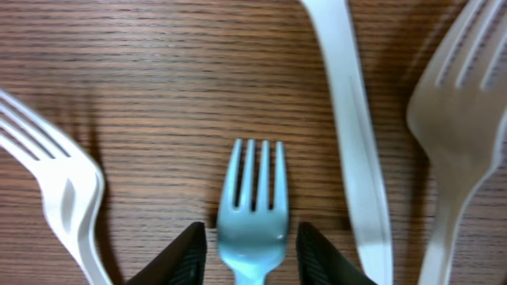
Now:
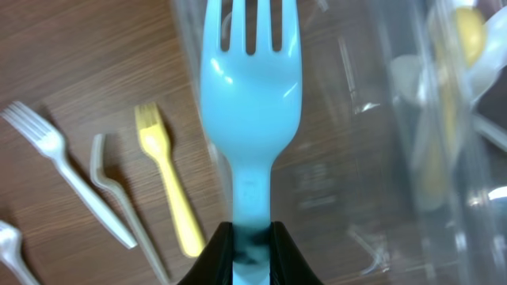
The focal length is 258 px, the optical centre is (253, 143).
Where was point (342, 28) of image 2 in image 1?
out of view
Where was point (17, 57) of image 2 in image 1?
out of view
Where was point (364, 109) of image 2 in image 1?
out of view
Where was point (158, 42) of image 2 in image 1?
out of view
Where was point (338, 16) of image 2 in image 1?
out of view
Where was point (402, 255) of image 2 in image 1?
out of view
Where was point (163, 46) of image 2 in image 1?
out of view
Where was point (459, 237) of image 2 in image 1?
out of view
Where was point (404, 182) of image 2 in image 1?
out of view
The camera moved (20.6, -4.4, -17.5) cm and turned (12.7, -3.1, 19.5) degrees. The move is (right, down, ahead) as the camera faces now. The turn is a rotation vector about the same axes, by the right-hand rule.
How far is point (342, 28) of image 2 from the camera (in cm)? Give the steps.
In image 1: out of view, so can't triangulate
Depth by eye ≈ 23.7 cm
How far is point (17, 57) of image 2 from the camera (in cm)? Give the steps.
In image 1: out of view, so can't triangulate
Depth by eye ≈ 25.5 cm
